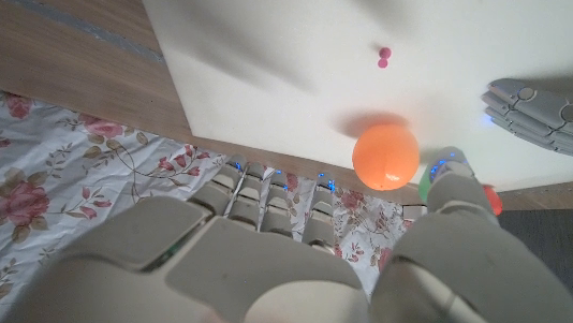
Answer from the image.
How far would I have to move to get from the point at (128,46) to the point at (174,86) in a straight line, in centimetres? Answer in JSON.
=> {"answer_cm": 5.8}
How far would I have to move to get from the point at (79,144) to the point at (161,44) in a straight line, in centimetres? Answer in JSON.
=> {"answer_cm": 31.7}
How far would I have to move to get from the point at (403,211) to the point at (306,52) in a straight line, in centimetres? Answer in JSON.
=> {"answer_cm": 70.9}
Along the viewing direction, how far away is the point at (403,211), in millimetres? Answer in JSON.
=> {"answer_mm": 753}
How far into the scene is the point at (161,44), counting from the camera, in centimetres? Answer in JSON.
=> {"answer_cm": 21.5}
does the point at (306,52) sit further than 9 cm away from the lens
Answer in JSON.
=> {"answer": true}
